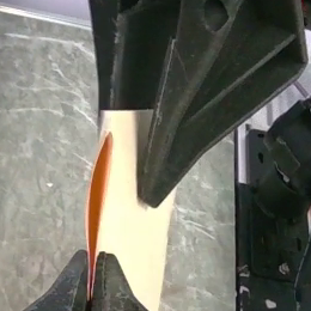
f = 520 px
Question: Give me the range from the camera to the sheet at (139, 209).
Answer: 7.4 inches.

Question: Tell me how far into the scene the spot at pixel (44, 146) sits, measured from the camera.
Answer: 23.3 inches.

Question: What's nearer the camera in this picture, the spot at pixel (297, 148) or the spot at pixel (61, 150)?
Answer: The spot at pixel (297, 148).

